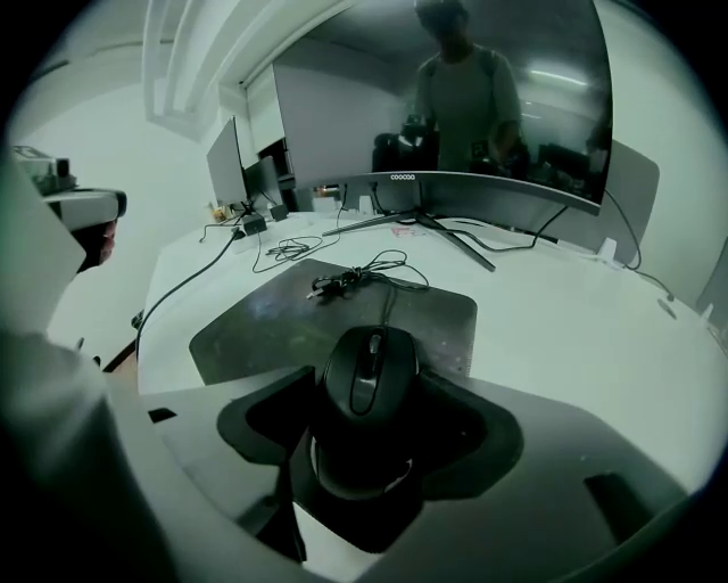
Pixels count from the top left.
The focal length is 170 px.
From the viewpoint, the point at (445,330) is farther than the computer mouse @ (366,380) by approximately 5.9 centimetres.
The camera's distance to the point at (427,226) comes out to 32.7 centimetres.
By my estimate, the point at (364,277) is 21.3 centimetres from the camera.
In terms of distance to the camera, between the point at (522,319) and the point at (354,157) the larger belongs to the point at (354,157).
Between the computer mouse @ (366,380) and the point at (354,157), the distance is 36.2 centimetres.
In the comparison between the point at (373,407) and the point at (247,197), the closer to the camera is the point at (373,407).
